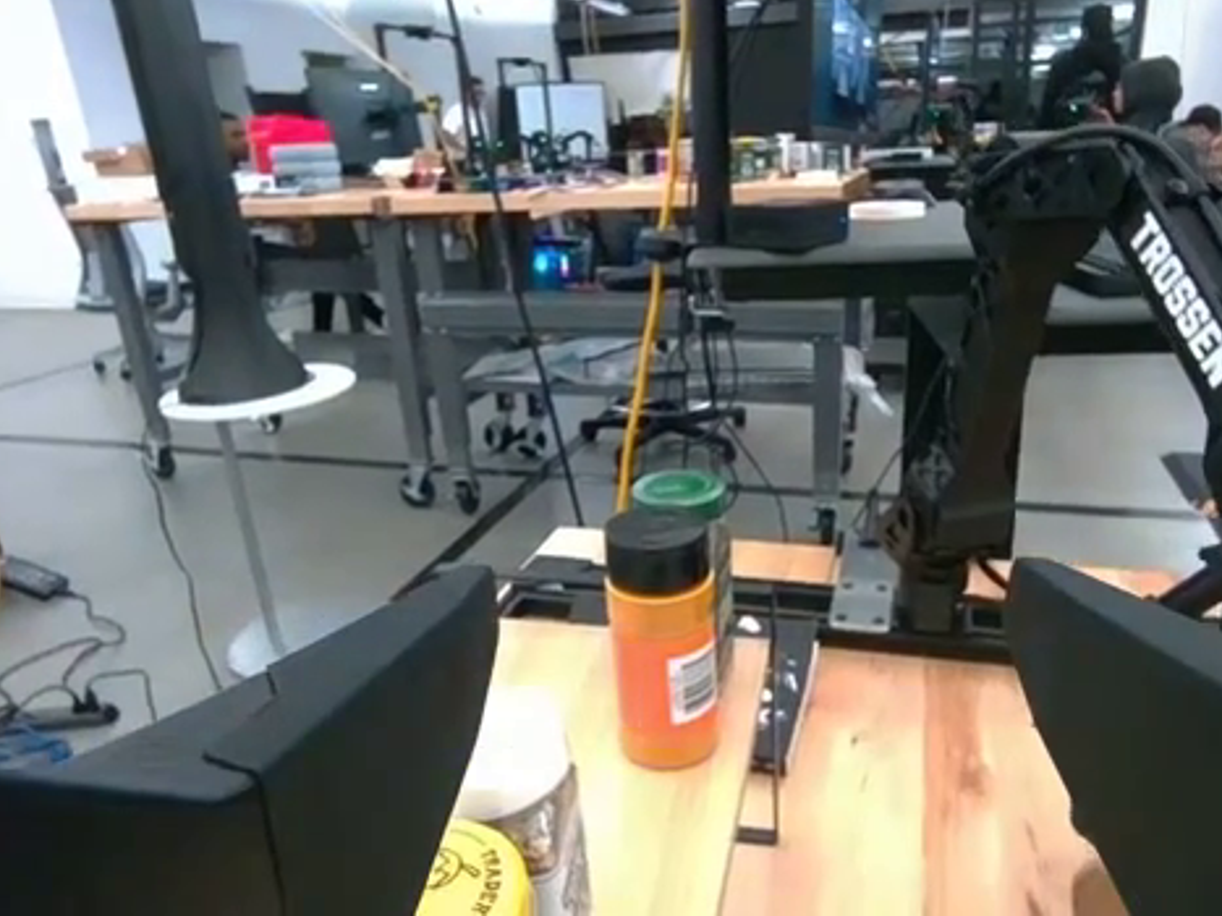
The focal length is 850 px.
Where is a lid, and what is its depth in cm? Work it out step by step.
Position in the image: (655, 537)
Edge pixels: (605, 552), (707, 552)
Size in the image = 707 - 605 = 102 px
Actual size ≈ 4.3 cm
Distance from the camera = focal length * actual size / size in the image = 850 * 4.3 / 102 = 35.8 cm
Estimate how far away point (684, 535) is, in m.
0.356
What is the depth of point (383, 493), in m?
2.972
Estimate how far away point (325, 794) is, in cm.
6.6
